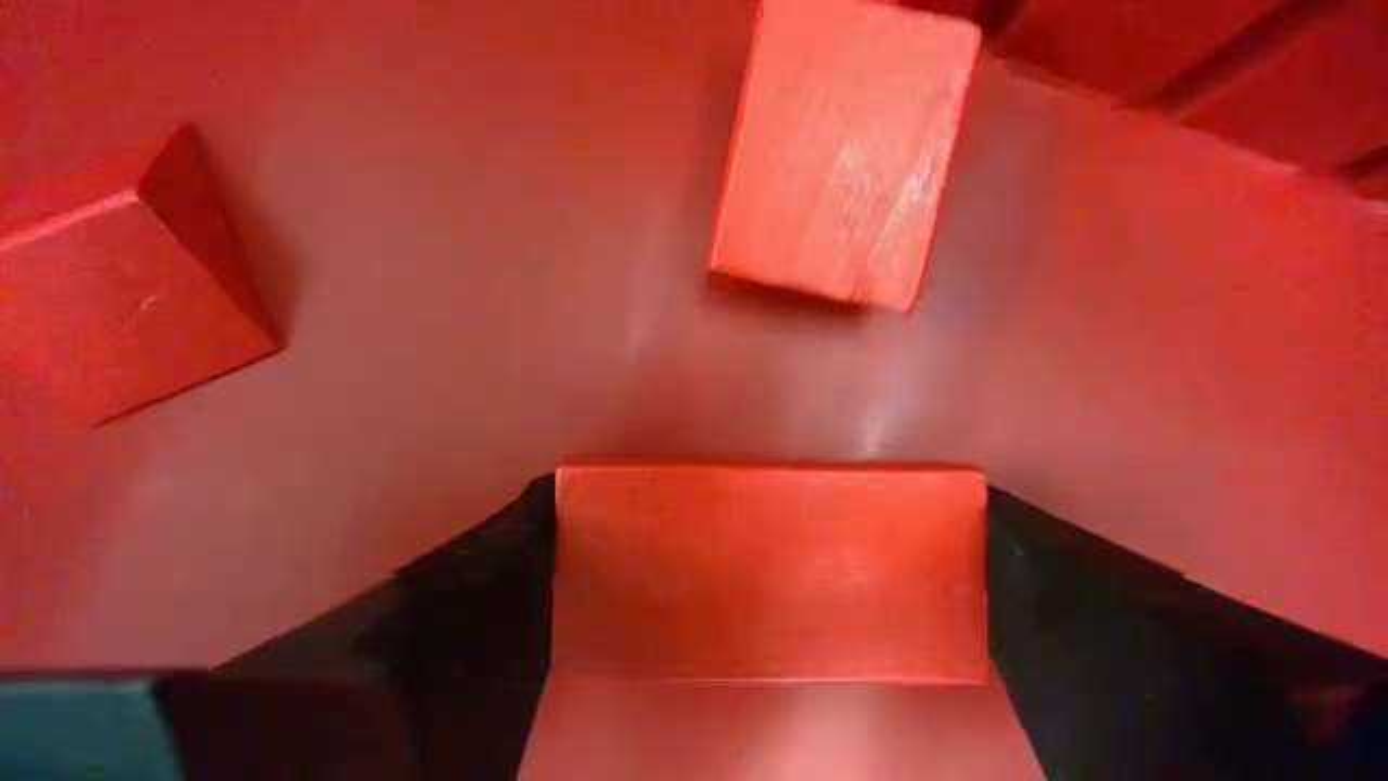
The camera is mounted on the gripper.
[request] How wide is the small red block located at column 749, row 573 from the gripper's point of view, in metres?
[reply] 0.029
